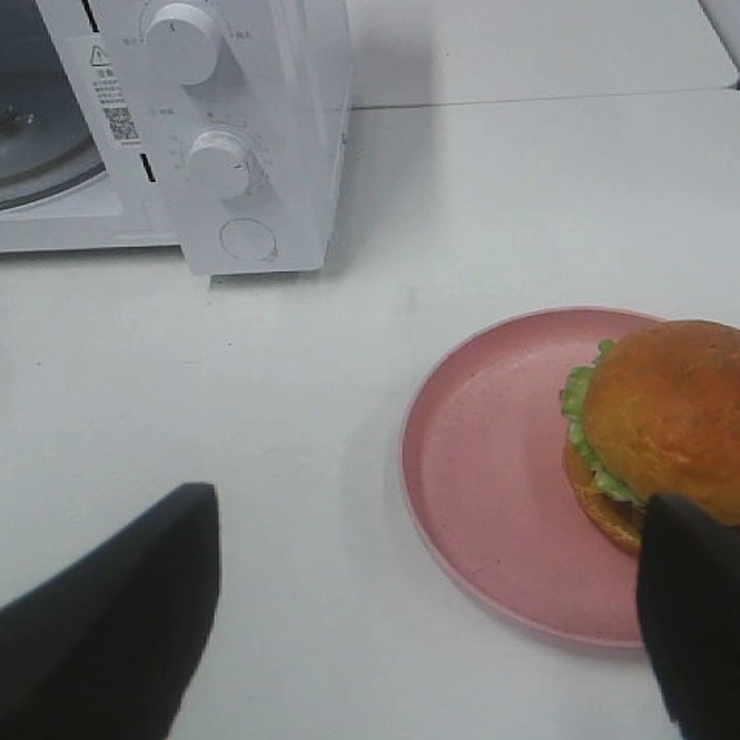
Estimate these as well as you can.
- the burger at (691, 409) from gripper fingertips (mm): 232
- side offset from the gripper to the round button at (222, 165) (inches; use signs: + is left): +4.5
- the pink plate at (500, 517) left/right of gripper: right
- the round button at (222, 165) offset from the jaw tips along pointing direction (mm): 347
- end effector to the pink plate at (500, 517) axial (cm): 23.6
